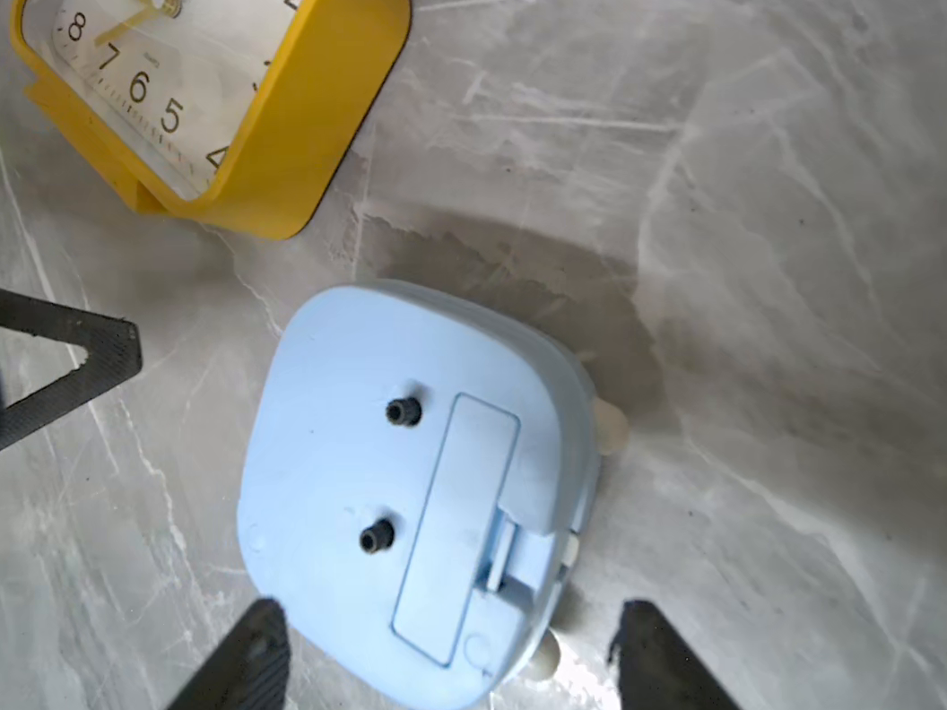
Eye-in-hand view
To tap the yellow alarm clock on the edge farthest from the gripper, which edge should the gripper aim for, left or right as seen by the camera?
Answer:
left
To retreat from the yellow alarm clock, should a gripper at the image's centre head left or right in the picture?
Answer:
right
